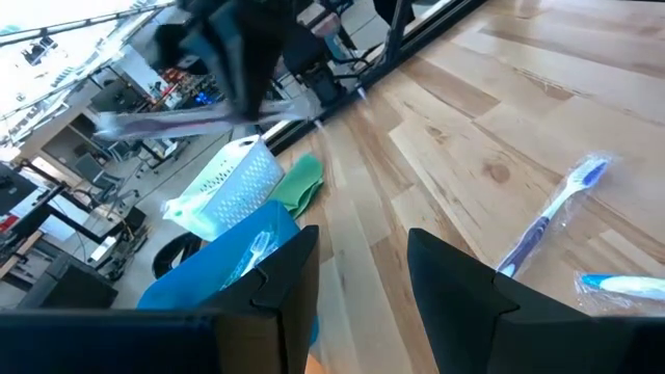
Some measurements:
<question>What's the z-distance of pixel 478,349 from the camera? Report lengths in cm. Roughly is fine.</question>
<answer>Roughly 6 cm.</answer>
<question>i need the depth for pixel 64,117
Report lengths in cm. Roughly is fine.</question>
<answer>Roughly 456 cm.</answer>
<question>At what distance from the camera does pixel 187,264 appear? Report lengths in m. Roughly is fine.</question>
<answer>Roughly 0.47 m.</answer>
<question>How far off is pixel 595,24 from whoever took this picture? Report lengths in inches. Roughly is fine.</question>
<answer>Roughly 16 in.</answer>
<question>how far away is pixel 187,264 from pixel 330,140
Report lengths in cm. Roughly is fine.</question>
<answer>Roughly 32 cm.</answer>
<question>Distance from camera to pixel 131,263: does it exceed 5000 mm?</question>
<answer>No.</answer>
